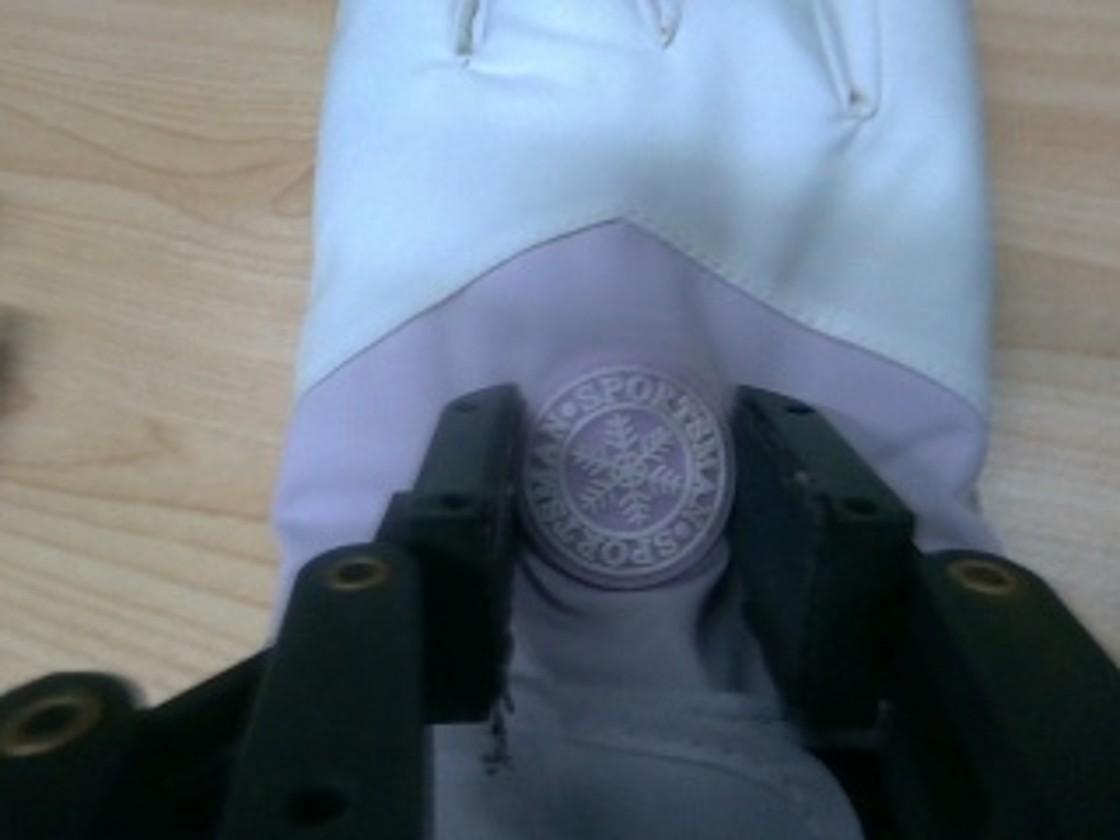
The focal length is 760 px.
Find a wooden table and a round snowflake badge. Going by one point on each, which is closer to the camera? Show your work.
Wooden table: pixel (71, 141), depth ≈ 17.9 cm
Round snowflake badge: pixel (624, 470), depth ≈ 9.1 cm
Comparison: 9.1 < 17.9
Closer to the camera: round snowflake badge
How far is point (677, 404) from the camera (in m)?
0.092
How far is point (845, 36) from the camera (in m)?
0.098
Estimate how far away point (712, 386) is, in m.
0.094
